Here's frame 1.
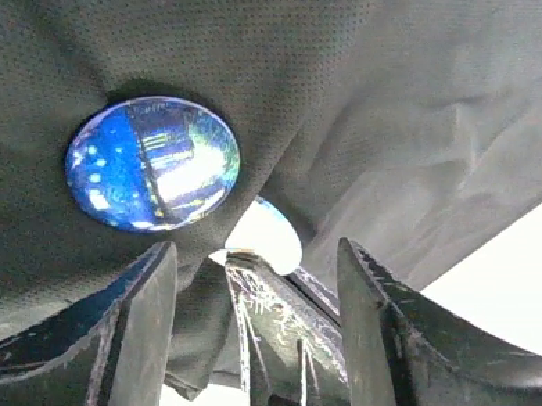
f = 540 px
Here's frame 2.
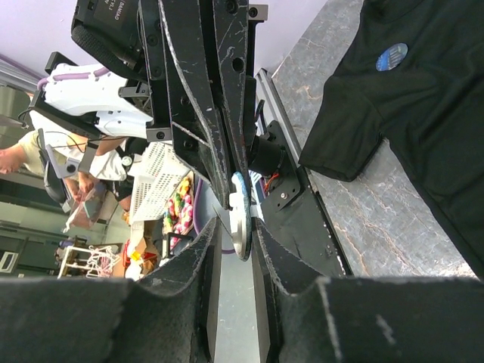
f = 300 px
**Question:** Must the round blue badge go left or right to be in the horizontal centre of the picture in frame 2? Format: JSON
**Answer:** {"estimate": "left"}

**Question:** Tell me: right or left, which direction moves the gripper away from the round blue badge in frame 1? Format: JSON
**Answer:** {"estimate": "right"}

